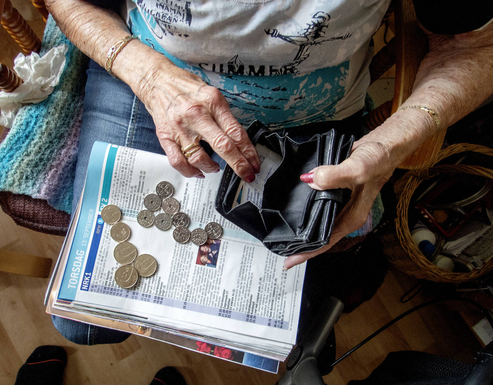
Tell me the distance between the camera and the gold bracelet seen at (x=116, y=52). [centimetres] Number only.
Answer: 43.6
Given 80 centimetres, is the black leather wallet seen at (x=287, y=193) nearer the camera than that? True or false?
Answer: True
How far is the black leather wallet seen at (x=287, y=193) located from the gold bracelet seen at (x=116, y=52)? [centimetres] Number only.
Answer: 24.7
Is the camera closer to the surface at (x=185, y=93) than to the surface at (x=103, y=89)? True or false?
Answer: True
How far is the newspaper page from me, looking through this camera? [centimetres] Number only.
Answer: 45.7
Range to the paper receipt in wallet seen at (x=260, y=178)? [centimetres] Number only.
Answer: 41.4
